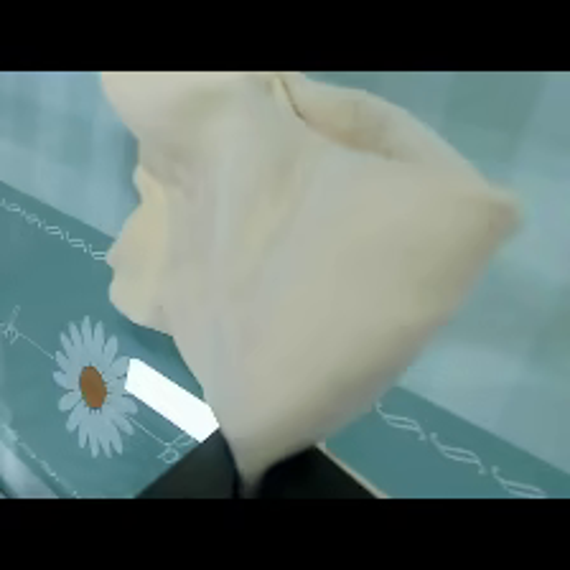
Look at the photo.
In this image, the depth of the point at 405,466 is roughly 12 inches.
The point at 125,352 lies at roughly 19 inches from the camera.
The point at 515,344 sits 10 inches from the camera.
